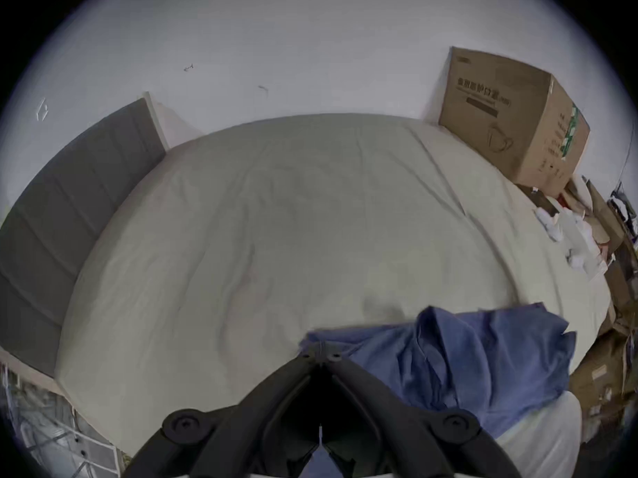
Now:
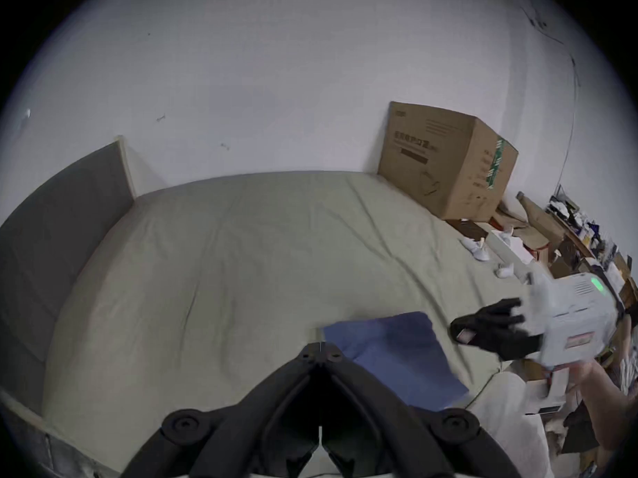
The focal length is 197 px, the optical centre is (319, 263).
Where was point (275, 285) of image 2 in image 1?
[310, 234]
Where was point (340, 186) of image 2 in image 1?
[398, 130]
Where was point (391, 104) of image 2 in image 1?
[452, 49]
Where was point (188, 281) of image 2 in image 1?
[204, 228]
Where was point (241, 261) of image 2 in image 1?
[270, 203]
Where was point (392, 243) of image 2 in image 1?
[464, 198]
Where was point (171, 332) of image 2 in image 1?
[174, 289]
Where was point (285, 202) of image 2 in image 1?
[332, 142]
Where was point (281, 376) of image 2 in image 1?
on the gripper
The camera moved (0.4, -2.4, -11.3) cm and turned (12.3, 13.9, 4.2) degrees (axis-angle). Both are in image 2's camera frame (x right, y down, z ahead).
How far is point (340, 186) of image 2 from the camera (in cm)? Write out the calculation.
Same point in image 1: (398, 130)
Lens distortion: too large to triangulate
Estimated depth ≈ 89.1 cm
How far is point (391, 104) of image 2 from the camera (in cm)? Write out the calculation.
Same point in image 1: (452, 49)
Lens distortion: too large to triangulate
Estimated depth ≈ 88.4 cm
